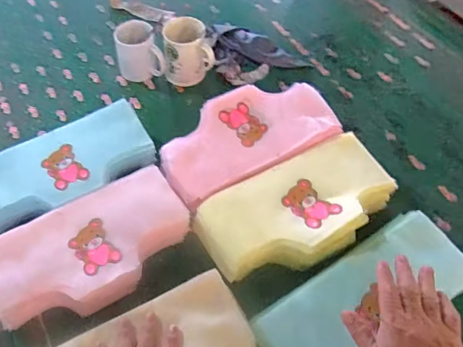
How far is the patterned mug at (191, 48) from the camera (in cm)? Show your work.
Edge pixels: (187, 16), (187, 88)
Actual size ≈ 14.9 cm
Size in the image = 88 - 16 = 72 px
Focal length ≈ 420 px
Distance from the camera = focal length × actual size / size in the image = 420 × 14.9 / 72 = 86.9 cm
